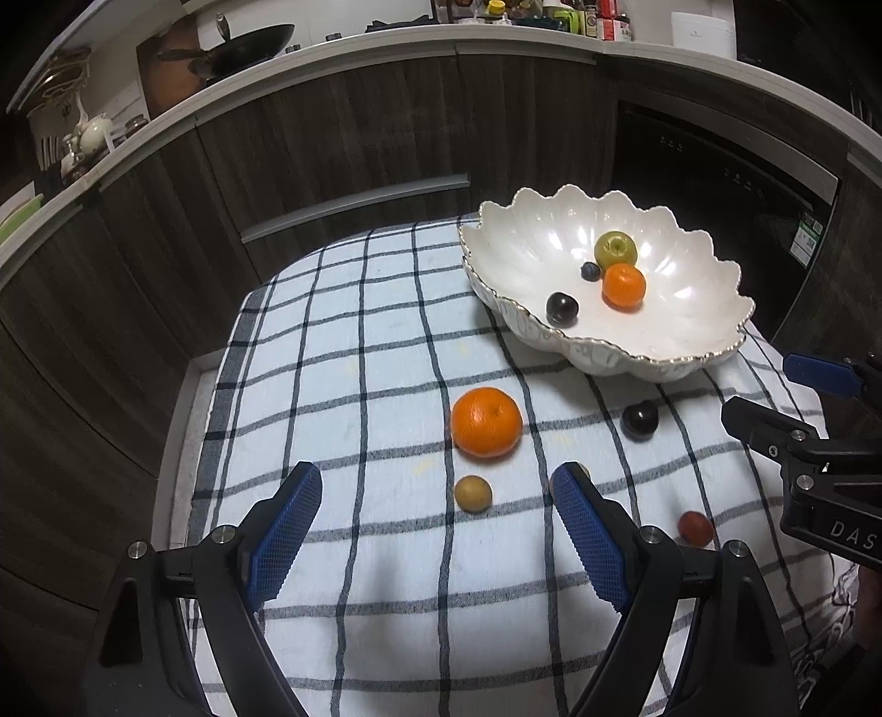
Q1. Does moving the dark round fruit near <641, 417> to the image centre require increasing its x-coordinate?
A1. no

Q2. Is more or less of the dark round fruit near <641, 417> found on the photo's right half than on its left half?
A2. more

